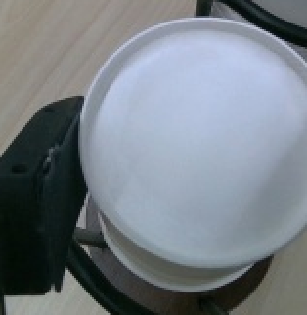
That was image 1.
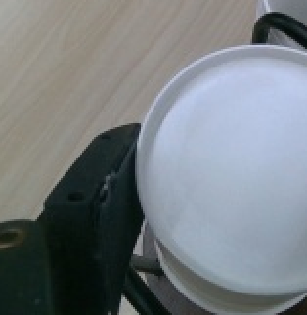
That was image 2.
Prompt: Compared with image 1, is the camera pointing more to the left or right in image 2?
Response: left

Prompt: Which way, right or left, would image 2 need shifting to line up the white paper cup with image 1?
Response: left

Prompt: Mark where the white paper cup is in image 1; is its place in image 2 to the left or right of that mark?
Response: right

